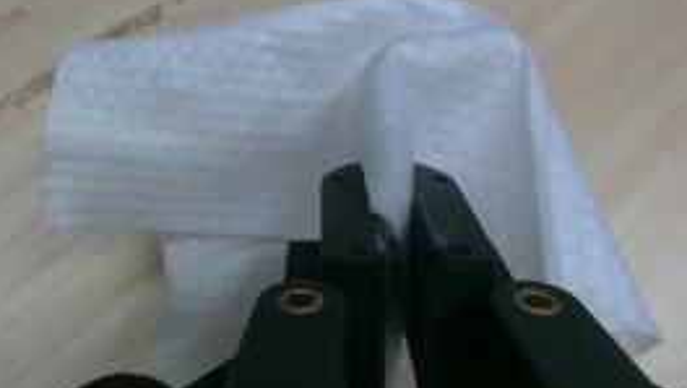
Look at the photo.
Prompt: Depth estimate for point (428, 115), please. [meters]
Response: 0.126 m

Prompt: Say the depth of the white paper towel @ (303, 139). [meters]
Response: 0.133 m

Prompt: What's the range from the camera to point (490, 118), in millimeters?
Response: 127 mm

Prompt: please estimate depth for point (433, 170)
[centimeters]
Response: 10.6 cm

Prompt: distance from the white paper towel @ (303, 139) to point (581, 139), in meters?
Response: 0.076 m

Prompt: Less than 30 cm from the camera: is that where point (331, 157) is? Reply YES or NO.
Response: YES

